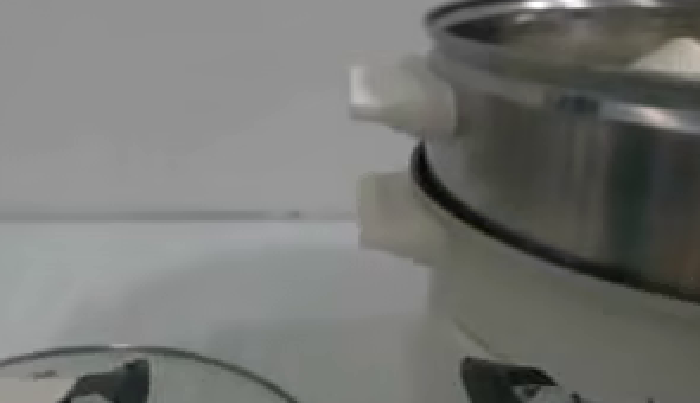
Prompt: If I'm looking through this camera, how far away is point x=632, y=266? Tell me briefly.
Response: Around 10.9 inches.

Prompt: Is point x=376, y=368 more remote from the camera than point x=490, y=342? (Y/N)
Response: Y

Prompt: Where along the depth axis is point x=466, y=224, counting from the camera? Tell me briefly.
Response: 12.9 inches, roughly.

